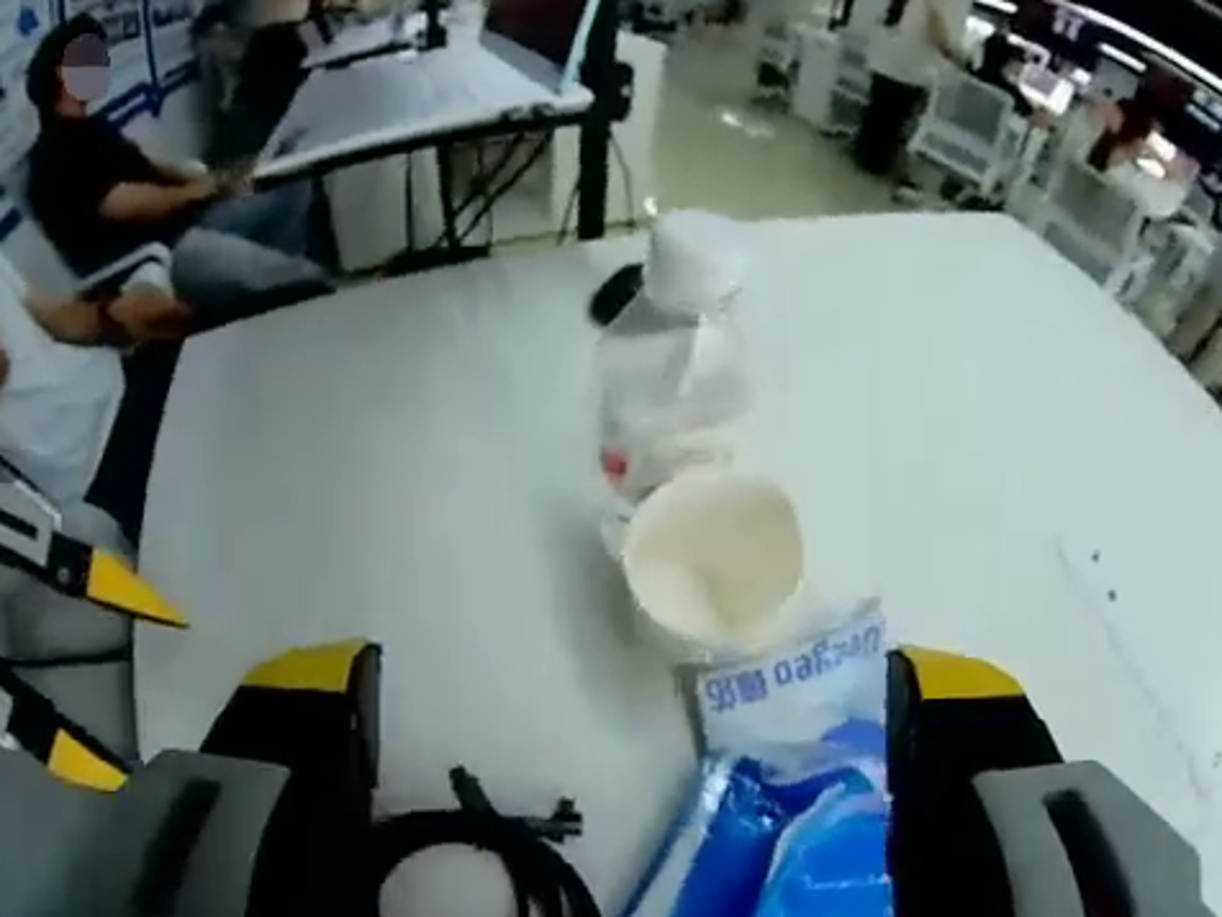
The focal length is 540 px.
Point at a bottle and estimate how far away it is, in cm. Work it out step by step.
Position in the image: (673, 368)
Edge pixels: (602, 384), (748, 384)
Apparent size = 748 - 602 = 146 px
Real size ~ 5.4 cm
Depth = focal length * real size / apparent size = 540 * 5.4 / 146 = 20.0 cm
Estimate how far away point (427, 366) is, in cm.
37.1
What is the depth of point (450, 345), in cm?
38.8
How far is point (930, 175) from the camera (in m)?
2.65
